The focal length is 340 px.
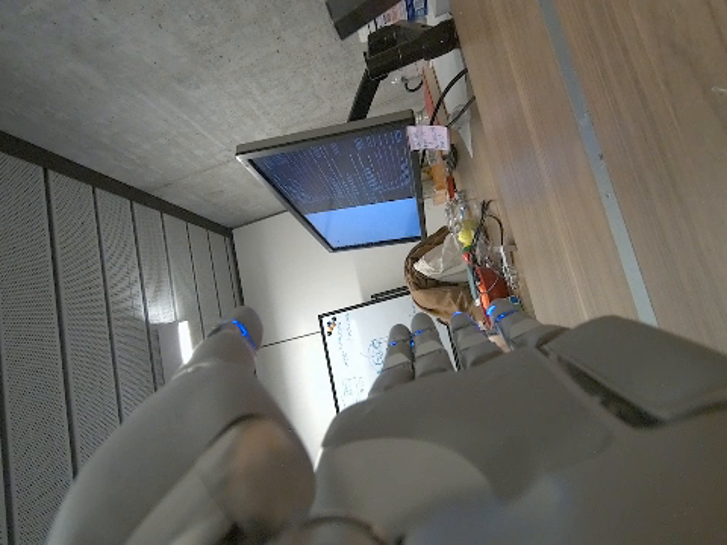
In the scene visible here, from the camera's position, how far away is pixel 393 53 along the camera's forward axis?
70.9 cm

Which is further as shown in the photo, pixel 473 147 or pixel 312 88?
pixel 312 88

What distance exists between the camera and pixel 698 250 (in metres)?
0.18

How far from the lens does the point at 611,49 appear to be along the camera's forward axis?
0.22 meters

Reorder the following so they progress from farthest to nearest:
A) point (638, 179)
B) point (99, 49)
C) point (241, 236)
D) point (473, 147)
point (241, 236), point (99, 49), point (473, 147), point (638, 179)

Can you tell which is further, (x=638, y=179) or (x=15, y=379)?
(x=15, y=379)

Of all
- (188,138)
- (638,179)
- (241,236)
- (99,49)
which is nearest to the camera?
(638,179)

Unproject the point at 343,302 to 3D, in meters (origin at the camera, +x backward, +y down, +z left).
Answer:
(-2.366, 0.196, 0.144)

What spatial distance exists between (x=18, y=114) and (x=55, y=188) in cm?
26.8

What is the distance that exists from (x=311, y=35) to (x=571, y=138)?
116.2cm

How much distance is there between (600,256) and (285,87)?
4.528ft

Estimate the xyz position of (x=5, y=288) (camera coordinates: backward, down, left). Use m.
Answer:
(-1.176, 0.053, 1.243)

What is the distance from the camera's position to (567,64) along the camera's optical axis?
27.6 centimetres

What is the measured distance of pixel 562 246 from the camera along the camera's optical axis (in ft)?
1.18

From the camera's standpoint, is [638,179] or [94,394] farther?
[94,394]

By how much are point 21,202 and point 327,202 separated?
125.5cm

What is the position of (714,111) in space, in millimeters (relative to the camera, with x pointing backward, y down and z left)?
(-153, -66, -158)

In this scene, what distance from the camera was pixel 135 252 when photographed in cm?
172.0

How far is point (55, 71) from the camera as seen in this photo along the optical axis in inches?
44.69

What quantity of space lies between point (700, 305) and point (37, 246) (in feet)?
5.98

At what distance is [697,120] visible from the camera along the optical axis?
163mm

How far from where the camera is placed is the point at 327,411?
7.554ft

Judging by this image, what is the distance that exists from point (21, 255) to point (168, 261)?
68.3cm
